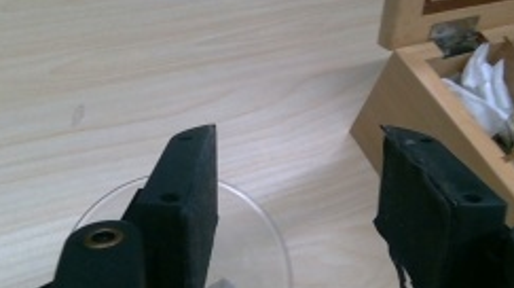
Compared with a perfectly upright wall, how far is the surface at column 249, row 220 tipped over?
Approx. 90°
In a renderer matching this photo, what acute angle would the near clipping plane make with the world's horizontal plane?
Approx. 37°
